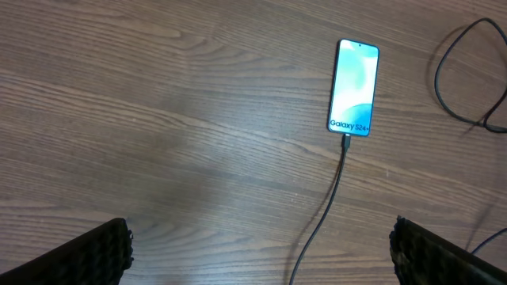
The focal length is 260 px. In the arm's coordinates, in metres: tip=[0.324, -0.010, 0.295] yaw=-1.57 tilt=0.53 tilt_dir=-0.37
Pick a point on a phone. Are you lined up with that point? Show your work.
Phone: pixel (354, 88)
Going straight down, the gripper lands at: (211, 172)
Offset right in the picture ≈ 0.233 m
Offset up in the picture ≈ 0.140 m
Picture right, in the arm's axes = (cos(yaw), sin(yaw)) = (cos(-1.57), sin(-1.57)) = (0.001, -1.000)
Picture up, in the arm's axes = (-sin(yaw), cos(yaw)) = (1.000, 0.001)
Move = offset right * picture right + offset up * picture up = 0.233 * (0.001, -1.000) + 0.140 * (1.000, 0.001) = (0.140, -0.233) m
Target = tip + move = (0.324, -0.010) + (0.140, -0.233) = (0.464, -0.243) m
Distance to move = sqrt(0.140^2 + (-0.233)^2) = 0.272 m
Lined up (within 0.02 m)? 0.272 >= 0.02, so no
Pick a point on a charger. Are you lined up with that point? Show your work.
Charger: pixel (337, 186)
Going straight down, the gripper lands at: (211, 172)
Offset right in the picture ≈ 0.206 m
Offset up in the picture ≈ -0.024 m
Picture right, in the arm's axes = (cos(yaw), sin(yaw)) = (cos(-1.57), sin(-1.57)) = (0.001, -1.000)
Picture up, in the arm's axes = (-sin(yaw), cos(yaw)) = (1.000, 0.001)
Move = offset right * picture right + offset up * picture up = 0.206 * (0.001, -1.000) + (-0.024) * (1.000, 0.001) = (-0.024, -0.206) m
Target = tip + move = (0.324, -0.010) + (-0.024, -0.206) = (0.300, -0.216) m
Distance to move = sqrt((-0.024)^2 + (-0.206)^2) = 0.207 m
Lined up (within 0.02 m)? 0.207 >= 0.02, so no
